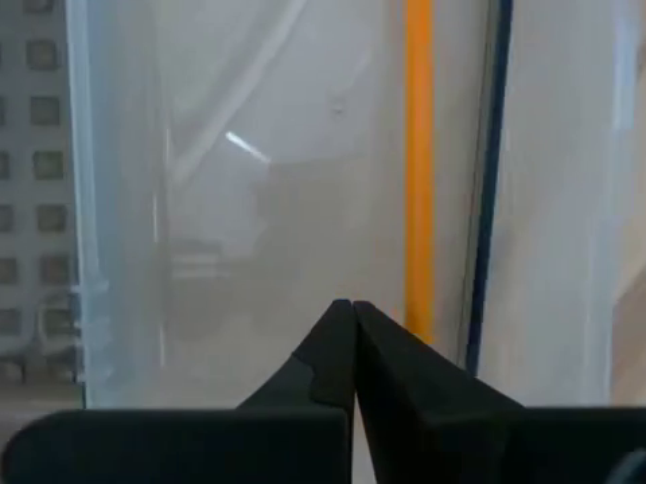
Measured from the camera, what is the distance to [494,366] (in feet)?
0.49

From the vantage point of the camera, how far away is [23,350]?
140 millimetres

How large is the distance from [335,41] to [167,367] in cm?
11.6

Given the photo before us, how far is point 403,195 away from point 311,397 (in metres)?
0.09

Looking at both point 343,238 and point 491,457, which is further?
point 343,238

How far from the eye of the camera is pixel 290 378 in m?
0.07

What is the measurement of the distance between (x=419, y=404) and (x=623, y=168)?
5.04 inches

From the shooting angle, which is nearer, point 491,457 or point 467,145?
point 491,457

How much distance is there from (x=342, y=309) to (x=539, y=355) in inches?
3.44

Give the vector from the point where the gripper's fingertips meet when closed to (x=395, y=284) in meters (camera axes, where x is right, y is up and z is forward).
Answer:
(0.015, 0.006, 0.032)

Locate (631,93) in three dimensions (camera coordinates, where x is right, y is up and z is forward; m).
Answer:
(0.099, 0.048, 0.141)

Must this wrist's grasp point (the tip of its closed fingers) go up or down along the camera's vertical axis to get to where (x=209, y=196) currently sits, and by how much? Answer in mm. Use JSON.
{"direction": "up", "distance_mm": 34}

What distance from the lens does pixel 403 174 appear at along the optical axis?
5.46 inches

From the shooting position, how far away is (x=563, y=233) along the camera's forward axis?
14.5cm

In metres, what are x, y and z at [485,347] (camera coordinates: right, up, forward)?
(0.055, -0.036, 0.148)

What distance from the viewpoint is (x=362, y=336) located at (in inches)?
3.38

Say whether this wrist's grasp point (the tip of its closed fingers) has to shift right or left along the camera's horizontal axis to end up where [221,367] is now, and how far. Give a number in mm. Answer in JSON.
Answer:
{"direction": "left", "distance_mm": 41}

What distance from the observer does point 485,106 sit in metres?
0.14

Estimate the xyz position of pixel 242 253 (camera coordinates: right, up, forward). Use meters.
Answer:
(-0.026, -0.004, 0.139)

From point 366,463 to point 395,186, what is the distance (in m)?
0.09

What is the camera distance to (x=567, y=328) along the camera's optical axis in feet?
0.49

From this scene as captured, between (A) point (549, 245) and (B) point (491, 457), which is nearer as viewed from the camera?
(B) point (491, 457)

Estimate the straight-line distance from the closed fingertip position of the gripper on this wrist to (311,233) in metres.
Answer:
0.04

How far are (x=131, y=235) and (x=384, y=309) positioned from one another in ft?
0.28

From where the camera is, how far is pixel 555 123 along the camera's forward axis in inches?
5.57
